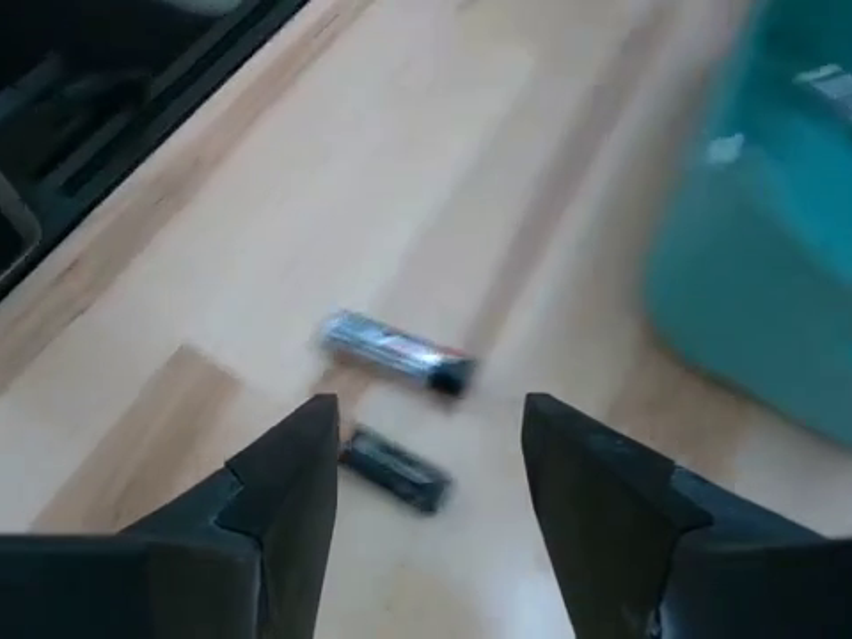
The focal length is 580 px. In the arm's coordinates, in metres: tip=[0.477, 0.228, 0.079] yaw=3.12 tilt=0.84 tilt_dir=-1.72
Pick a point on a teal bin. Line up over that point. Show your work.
Teal bin: pixel (778, 309)
Going straight down, the gripper lands at: (376, 490)
Offset right in the image ≈ 0.104 m
Offset up in the image ≈ 0.041 m
Image right, in the arm's axes = (cos(yaw), sin(yaw)) = (cos(3.12), sin(3.12)) = (-1.000, 0.022)
Image up, in the arm's axes = (-sin(yaw), cos(yaw)) = (-0.022, -1.000)
Move = offset right × image right + offset up × image up = 0.104 × (-1.000, 0.022) + 0.041 × (-0.022, -1.000) = (-0.105, -0.039) m
Target = tip + move = (0.477, 0.228) + (-0.105, -0.039) = (0.372, 0.189) m
Length of the move = √((-0.105)² + (-0.039)²) = 0.112 m
Lined up before moving (within 0.02 m)? 0.112 ≥ 0.02, so no
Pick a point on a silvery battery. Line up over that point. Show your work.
Silvery battery: pixel (362, 338)
Going straight down, the gripper lands at: (376, 490)
Offset right in the image ≈ -0.005 m
Offset up in the image ≈ 0.046 m
Image right, in the arm's axes = (cos(yaw), sin(yaw)) = (cos(3.12), sin(3.12)) = (-1.000, 0.022)
Image up, in the arm's axes = (-sin(yaw), cos(yaw)) = (-0.022, -1.000)
Move = offset right × image right + offset up × image up = -0.005 × (-1.000, 0.022) + 0.046 × (-0.022, -1.000) = (0.004, -0.046) m
Target = tip + move = (0.477, 0.228) + (0.004, -0.046) = (0.481, 0.182) m
Length of the move = √(0.004² + (-0.046)²) = 0.046 m
Lined up before moving (within 0.02 m)? 0.046 ≥ 0.02, so no
